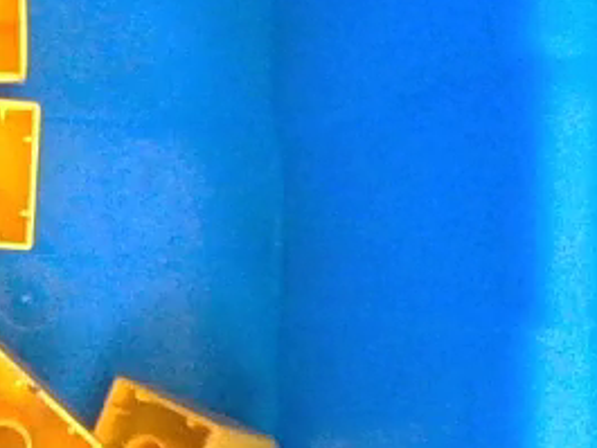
Does the spot at pixel (404,194) lie beyond 25 cm of the camera? Write 1 for yes and 0 for no. -> 0
Quick one: depth of the spot at pixel (235,228) (centimeters)? No need to be exact. Answer in a sentence. -> Along the camera's viewing axis, the spot at pixel (235,228) is 22 cm out.
Okay, the spot at pixel (546,356) versus the spot at pixel (239,338): which one's closer to the camera? Answer in a sentence. -> Between the spot at pixel (546,356) and the spot at pixel (239,338), the one that comes first in depth is the spot at pixel (546,356).
Farther one, the spot at pixel (152,205) or the spot at pixel (395,183)? Answer in a sentence. -> Checking the spot at pixel (152,205) against the spot at pixel (395,183), the farther from the camera turns out to be the spot at pixel (152,205).
Give the depth of the spot at pixel (544,401) relative to the camera. Answer in centimeters. No need to be exact. Answer in a sentence. -> The distance between the lens and the spot at pixel (544,401) is 12 cm.
